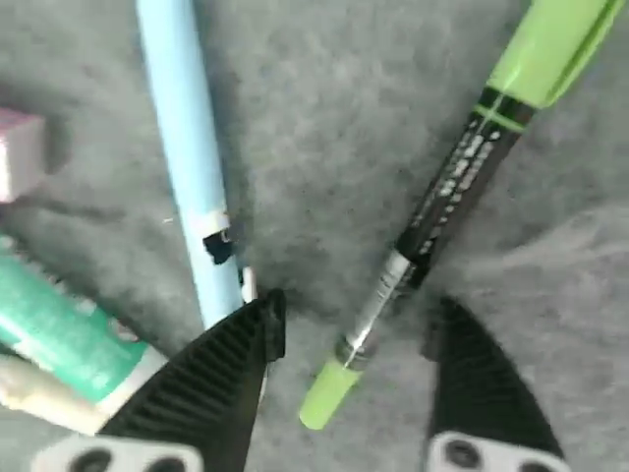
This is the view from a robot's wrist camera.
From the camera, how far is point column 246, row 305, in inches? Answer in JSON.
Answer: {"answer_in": 4.7}
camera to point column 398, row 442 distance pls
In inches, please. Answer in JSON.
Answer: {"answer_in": 5.7}
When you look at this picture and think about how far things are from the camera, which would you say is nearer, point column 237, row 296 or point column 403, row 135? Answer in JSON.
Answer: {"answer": "point column 403, row 135"}
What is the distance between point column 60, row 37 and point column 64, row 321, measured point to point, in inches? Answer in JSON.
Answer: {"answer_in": 2.7}
